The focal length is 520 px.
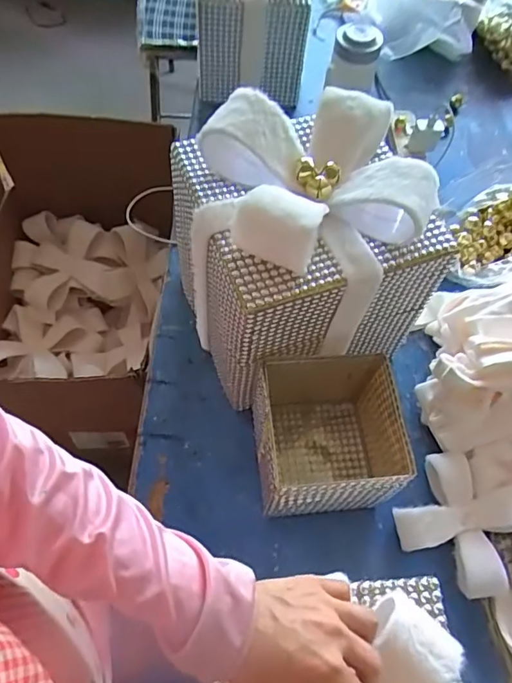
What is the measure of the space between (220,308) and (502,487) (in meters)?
0.446

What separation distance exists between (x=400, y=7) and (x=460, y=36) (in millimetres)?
247

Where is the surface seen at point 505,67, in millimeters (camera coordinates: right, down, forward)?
(747, -818, 1547)

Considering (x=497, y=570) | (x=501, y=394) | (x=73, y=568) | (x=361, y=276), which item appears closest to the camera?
(x=73, y=568)

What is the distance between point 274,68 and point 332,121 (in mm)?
832

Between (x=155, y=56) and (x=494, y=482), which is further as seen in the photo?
(x=155, y=56)

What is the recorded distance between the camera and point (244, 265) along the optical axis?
1.865 ft

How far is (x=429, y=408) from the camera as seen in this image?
2.473 ft

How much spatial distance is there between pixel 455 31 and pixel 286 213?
117.9cm

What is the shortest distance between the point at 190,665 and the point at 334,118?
58.4cm

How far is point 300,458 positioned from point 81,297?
1065mm

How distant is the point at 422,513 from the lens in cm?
65.9

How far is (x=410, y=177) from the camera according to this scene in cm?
56.7

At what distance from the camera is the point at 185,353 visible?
2.618ft

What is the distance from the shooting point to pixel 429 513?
659 millimetres

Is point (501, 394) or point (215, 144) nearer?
point (215, 144)

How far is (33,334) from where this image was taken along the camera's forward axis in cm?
149.4

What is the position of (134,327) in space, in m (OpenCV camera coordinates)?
(-0.355, -0.042, 1.516)

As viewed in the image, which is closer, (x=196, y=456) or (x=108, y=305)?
(x=196, y=456)

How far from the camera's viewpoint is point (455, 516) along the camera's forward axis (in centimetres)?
67.4

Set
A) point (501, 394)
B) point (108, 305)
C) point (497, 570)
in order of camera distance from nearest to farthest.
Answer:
1. point (497, 570)
2. point (501, 394)
3. point (108, 305)

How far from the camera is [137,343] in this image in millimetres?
1473

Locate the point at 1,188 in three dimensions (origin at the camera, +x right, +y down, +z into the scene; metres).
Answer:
(-0.765, -0.459, 1.556)
